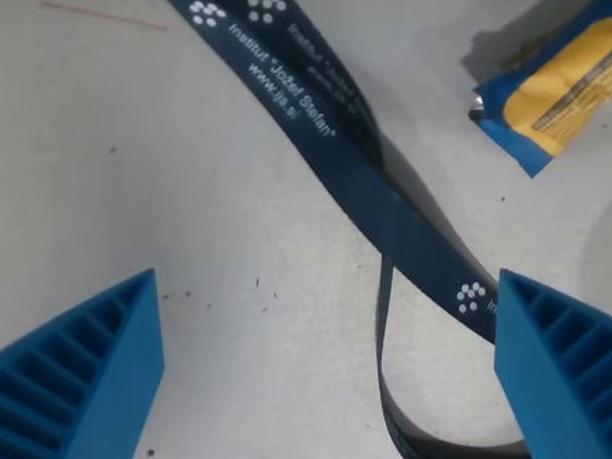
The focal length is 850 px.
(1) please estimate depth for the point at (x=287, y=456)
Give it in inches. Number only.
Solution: 14.9
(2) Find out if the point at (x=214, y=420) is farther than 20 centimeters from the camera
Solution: yes
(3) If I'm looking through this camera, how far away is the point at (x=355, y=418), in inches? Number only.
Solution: 14.6
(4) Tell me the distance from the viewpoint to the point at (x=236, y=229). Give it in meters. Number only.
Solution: 0.339
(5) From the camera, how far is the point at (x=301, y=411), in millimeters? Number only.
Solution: 370
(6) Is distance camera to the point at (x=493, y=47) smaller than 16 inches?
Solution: yes
